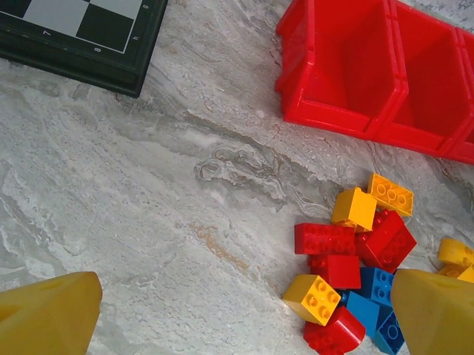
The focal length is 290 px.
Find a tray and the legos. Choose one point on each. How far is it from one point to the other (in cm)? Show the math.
Tray: pixel (333, 118), depth: about 32.9 cm
Legos: pixel (349, 259), depth: about 29.5 cm
Offset across the image: about 15.1 cm
Depth offset = 32.9 - 29.5 = 3.4 cm
Straight-line distance = sqrt(offset across the image^2 + depth offset^2) = sqrt(15.1^2 + 3.4^2) = 15.5 cm
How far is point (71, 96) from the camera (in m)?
0.27
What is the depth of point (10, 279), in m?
0.22
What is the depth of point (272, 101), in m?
0.35
